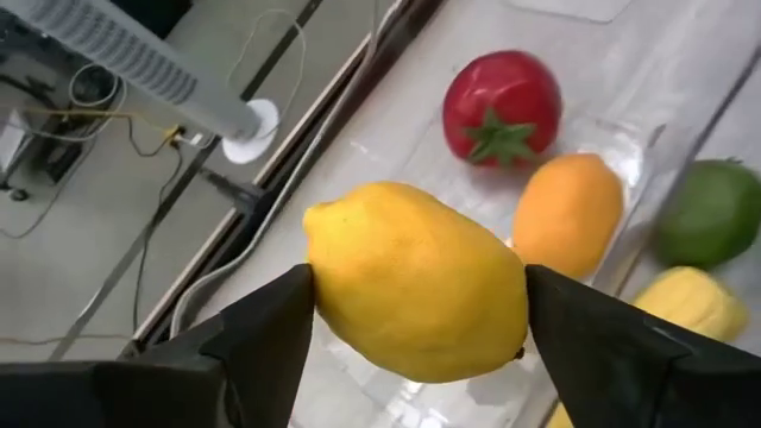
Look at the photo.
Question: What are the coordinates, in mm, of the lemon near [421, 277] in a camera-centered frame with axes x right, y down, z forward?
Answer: 9, 14, 91

